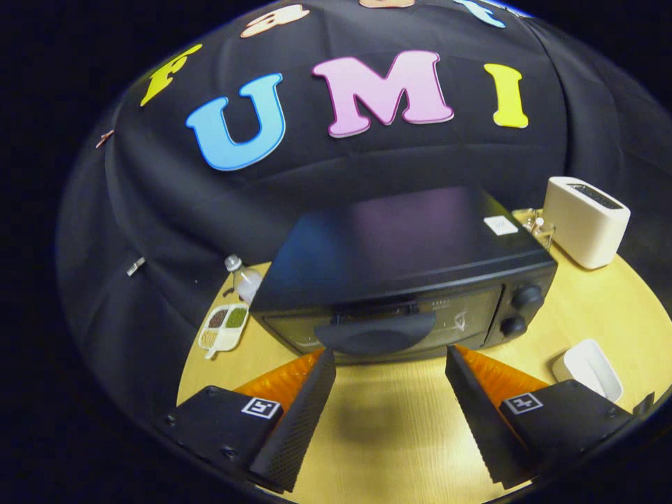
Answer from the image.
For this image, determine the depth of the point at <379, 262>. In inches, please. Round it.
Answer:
8
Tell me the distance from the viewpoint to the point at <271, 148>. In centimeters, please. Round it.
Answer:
60
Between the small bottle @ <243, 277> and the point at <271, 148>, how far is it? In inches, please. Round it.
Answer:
17
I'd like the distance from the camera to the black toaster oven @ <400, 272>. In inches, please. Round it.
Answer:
7
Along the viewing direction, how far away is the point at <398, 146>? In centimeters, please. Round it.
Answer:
58
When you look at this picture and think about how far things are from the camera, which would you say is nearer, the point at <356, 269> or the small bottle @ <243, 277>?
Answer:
point at <356, 269>
